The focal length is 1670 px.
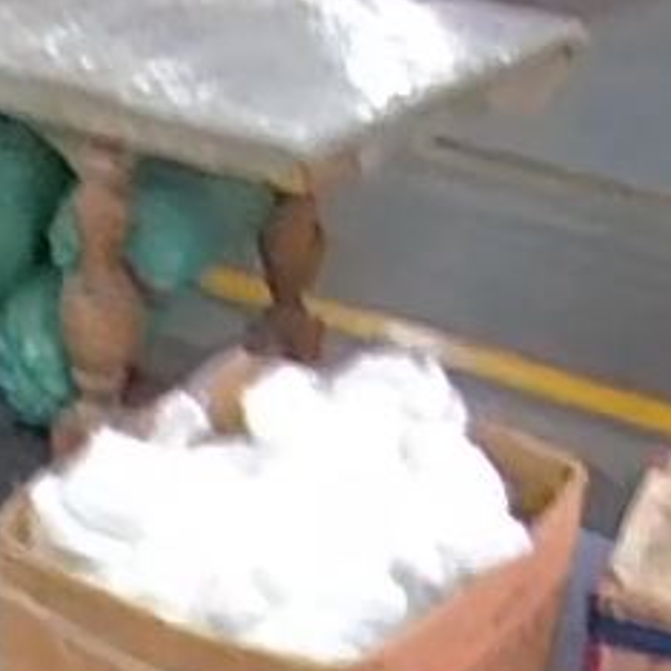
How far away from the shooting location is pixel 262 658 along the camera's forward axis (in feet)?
2.728

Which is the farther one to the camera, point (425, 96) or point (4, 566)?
point (425, 96)

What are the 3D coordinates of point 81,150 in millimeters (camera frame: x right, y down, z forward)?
(-416, -302, 2752)

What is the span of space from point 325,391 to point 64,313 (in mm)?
2018

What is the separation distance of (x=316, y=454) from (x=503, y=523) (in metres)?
0.120

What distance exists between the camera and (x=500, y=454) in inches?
40.00

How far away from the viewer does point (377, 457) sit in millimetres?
976

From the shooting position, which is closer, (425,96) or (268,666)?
(268,666)

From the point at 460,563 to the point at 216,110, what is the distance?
1584 millimetres

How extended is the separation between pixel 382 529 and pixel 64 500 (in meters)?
0.181

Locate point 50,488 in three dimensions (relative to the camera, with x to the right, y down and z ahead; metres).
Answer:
(-0.162, 0.087, 0.943)

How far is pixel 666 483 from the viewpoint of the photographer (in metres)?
1.172

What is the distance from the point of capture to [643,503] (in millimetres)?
1132

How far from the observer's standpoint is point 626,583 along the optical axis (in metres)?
1.053

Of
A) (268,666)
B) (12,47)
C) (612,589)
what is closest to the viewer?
(268,666)

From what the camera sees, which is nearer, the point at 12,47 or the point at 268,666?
the point at 268,666

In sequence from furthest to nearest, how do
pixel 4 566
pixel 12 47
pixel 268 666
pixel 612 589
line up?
pixel 12 47 > pixel 612 589 > pixel 4 566 > pixel 268 666

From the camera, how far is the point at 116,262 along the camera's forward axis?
277.1 centimetres

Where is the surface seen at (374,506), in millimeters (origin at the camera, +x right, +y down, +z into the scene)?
(22, 97, 942)

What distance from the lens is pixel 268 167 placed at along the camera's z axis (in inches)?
100.28

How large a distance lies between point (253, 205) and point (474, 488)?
1.805m

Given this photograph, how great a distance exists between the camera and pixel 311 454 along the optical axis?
3.198 feet

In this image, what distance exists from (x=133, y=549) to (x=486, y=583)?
0.196m
